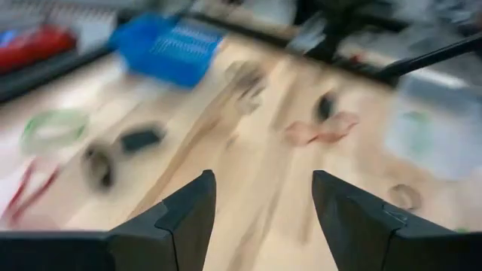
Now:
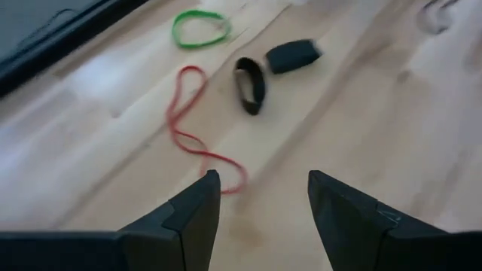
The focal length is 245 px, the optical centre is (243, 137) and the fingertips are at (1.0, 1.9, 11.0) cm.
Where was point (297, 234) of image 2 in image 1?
out of view
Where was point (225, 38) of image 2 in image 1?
[79, 134]
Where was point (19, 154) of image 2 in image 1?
out of view
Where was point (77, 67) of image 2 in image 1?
out of view
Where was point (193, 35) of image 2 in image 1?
[47, 135]
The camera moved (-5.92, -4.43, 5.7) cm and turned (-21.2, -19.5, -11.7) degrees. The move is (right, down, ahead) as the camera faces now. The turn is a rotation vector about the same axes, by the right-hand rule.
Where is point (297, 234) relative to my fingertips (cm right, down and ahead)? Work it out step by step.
In image 1: out of view, so can't triangulate
Estimated depth ~ 18.9 cm
Right of the camera = (x - centre x) * depth / focal length = (297 - 243) * 18.9 / 245 = 4.2 cm
Down from the camera = (y - centre y) * depth / focal length = (234 - 137) * 18.9 / 245 = 7.5 cm
From the fingertips = (right, down, depth) - fingertips = (4.2, 7.5, 18.9) - (1.0, 1.9, 11.0) = (3.2, 5.6, 7.9) cm
Between the fingers? no
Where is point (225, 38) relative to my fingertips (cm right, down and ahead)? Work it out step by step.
In image 1: (79, 134)
Lens distortion: small
Corrected for the turn = (79, 134) rotated by (21.2, 19.5, 11.7) degrees = (184, 22)
Shift in x = 184 - 225 = -41 px
Pixels from centre = 184 - 243 = -59 px
Depth = (focal length * move right - pixels from centre * move ahead) / shift = (245 * (-5.92) - (-59) * 5.7) / (-41) = (-1450.4 - (-336.3)) / (-41) = -1114.1 / (-41) = 27.2 cm
Right of the camera = (x - centre x) * depth / focal length = (225 - 243) * 27.2 / 245 = -2.0 cm
Down from the camera = (y - centre y) * depth / focal length = (38 - 137) * 27.2 / 245 = -11.0 cm
From the fingertips = (right, down, depth) - fingertips = (-2.0, -11.0, 27.2) - (1.0, 1.9, 11.0) = (-3.0, -12.9, 16.2) cm
Between the fingers? no
